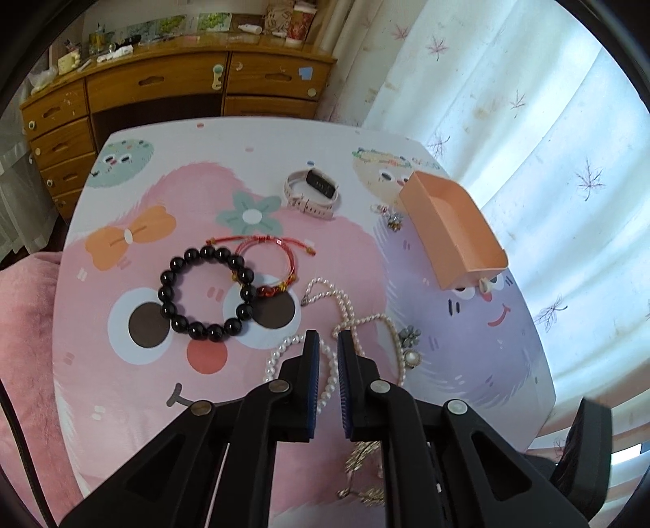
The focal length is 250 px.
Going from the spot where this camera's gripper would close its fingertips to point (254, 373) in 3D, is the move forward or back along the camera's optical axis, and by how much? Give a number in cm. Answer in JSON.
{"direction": "forward", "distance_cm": 5.2}

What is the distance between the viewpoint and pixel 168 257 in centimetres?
20.5

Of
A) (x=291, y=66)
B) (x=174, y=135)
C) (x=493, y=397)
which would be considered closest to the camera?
(x=493, y=397)

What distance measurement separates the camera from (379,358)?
8.71 inches

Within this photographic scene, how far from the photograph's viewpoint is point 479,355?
0.260m

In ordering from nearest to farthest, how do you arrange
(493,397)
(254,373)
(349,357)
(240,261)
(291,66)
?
(349,357), (254,373), (240,261), (493,397), (291,66)

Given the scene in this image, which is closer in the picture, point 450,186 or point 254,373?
point 254,373

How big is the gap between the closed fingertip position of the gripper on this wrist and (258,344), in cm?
8.7

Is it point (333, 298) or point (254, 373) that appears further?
point (333, 298)

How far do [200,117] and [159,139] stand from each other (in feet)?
1.697

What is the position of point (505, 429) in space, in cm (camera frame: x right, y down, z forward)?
(24.2, 20.5, 21.7)

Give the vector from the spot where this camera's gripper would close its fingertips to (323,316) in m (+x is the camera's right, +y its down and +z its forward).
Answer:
(0.000, 0.003, 0.095)

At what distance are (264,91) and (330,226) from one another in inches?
27.07

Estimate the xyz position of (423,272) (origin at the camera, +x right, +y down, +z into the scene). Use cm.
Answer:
(12.5, -0.4, 29.4)

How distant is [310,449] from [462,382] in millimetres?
183

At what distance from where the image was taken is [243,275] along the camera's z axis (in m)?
0.200

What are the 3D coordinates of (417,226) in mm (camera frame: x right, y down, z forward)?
(131, -69, 330)

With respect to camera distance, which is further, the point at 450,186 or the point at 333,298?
the point at 450,186

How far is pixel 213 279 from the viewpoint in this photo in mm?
210

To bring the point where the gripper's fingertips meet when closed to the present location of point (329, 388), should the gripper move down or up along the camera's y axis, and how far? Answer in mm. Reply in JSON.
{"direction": "down", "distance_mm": 59}

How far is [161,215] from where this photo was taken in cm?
22.2

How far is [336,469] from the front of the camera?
0.160 m

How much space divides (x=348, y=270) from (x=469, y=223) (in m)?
0.259

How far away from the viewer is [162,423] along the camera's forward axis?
0.138 m

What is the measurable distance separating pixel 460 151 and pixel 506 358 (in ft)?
1.349

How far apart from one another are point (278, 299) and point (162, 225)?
0.146 m

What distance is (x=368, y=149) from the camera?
16.14 inches
